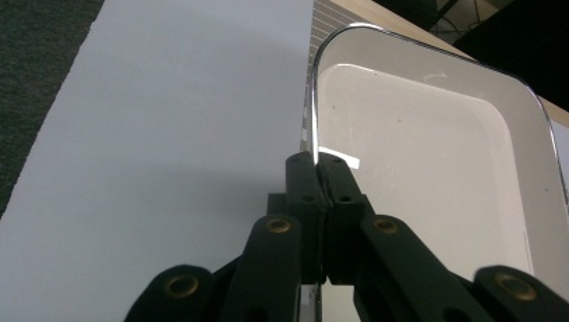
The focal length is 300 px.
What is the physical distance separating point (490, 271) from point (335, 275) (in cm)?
3.7

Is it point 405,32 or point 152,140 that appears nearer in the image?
point 152,140

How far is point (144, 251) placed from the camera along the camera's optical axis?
0.634ft

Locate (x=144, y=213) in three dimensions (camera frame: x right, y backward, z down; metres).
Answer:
(-0.093, -0.199, 0.035)

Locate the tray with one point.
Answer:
(435,145)

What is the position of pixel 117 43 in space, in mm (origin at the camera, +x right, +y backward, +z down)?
(-125, -225, -88)

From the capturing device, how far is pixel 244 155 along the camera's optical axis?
24.3cm

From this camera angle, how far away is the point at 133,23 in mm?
234

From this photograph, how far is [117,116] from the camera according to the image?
0.210 m

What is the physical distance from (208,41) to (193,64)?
0.029 metres

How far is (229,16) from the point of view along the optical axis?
27.7 centimetres

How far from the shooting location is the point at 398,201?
0.568 ft

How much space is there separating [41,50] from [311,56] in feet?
2.774

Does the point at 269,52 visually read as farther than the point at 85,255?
Yes

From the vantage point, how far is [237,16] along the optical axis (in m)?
0.281

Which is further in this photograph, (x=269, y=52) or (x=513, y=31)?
(x=513, y=31)

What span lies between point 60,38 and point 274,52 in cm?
83.8

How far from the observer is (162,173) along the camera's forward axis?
0.695 feet
